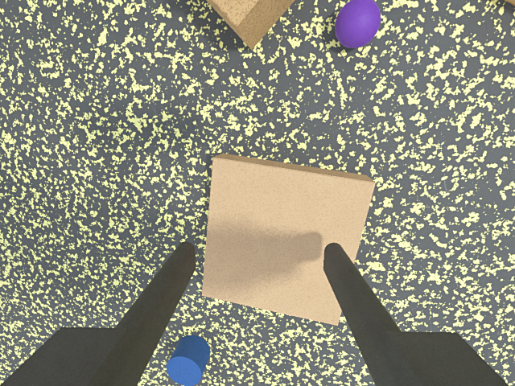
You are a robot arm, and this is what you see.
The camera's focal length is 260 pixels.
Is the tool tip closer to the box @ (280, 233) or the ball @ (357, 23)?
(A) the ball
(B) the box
(B) the box
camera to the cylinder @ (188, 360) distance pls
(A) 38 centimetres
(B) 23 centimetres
(B) 23 centimetres
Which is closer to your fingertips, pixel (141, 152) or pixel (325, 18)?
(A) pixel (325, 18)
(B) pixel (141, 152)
(B) pixel (141, 152)
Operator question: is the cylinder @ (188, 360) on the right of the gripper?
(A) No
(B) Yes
(A) No
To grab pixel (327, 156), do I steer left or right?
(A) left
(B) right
(B) right
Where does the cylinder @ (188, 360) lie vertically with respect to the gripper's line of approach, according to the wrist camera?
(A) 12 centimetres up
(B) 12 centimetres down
(B) 12 centimetres down
